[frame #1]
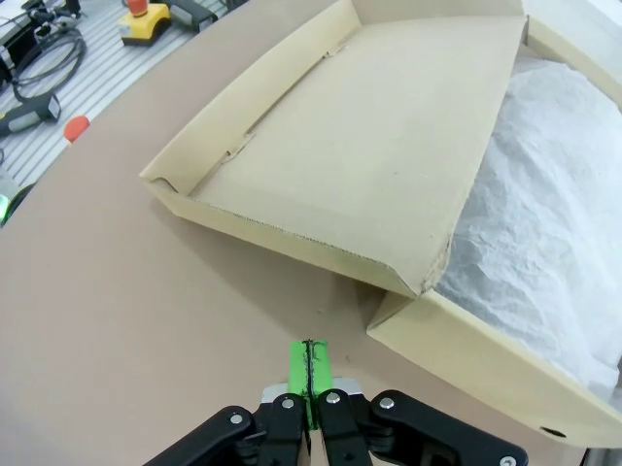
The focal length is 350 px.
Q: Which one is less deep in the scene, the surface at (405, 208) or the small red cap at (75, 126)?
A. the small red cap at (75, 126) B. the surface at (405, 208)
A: B
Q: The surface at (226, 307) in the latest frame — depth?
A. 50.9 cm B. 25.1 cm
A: B
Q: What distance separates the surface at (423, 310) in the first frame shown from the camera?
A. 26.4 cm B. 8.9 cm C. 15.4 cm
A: C
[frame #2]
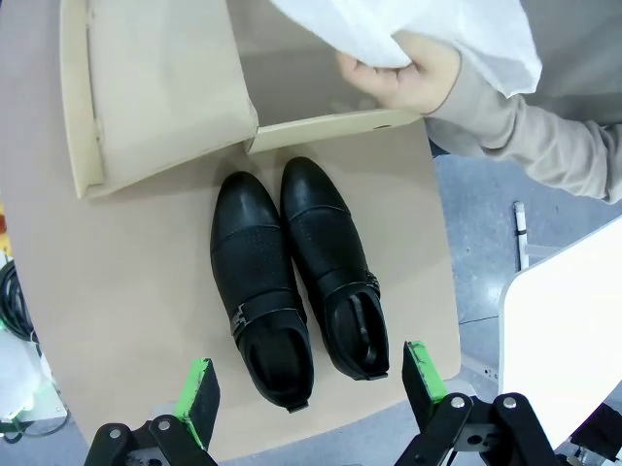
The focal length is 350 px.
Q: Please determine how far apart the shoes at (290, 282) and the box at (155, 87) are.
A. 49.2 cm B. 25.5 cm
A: B
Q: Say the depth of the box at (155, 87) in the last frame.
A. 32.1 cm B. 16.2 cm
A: A
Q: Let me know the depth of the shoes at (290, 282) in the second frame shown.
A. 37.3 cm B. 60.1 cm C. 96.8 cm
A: A
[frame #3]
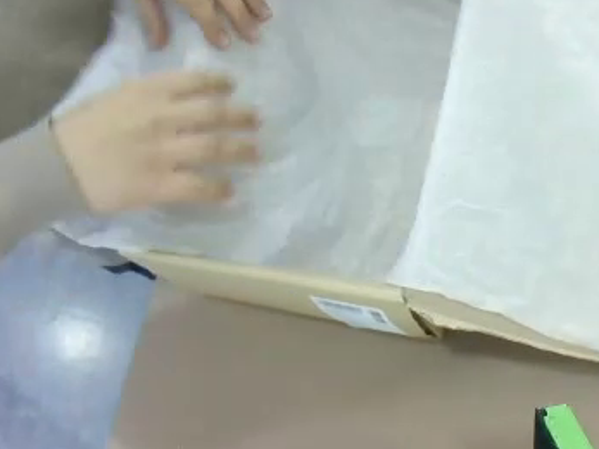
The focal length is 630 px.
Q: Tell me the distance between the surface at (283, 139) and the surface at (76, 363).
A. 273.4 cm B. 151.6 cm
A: B
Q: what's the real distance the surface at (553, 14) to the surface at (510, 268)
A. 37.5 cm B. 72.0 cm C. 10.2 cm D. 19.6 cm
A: D
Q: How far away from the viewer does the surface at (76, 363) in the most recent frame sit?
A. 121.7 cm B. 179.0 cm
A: B
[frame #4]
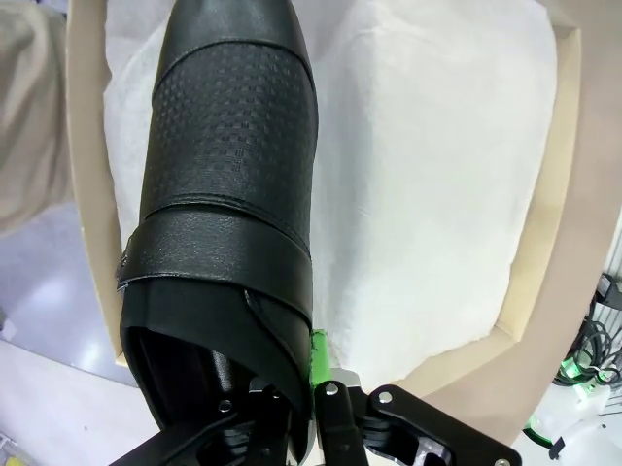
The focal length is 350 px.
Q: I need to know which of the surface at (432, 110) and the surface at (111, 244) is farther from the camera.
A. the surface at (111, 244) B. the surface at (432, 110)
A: A
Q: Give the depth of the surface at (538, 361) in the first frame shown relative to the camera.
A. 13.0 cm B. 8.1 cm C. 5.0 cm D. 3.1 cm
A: A
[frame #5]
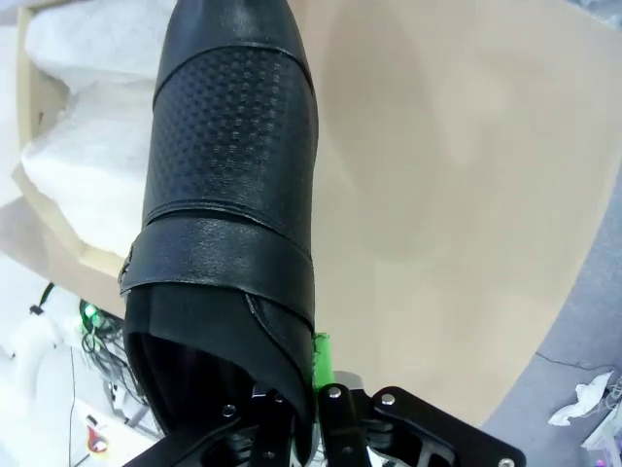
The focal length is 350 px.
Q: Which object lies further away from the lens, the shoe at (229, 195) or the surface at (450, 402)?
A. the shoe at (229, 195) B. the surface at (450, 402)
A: B
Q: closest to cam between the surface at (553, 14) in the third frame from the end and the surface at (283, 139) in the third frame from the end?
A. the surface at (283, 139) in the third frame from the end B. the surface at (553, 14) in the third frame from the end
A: B
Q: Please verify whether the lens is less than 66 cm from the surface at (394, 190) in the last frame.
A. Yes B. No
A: A
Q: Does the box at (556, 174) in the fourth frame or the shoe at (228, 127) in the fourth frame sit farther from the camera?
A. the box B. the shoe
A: A
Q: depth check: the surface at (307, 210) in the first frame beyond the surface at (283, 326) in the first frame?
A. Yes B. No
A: B
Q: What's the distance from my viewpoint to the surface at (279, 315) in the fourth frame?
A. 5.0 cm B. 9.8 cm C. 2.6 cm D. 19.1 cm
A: B
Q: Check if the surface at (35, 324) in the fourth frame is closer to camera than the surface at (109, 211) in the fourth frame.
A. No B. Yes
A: A
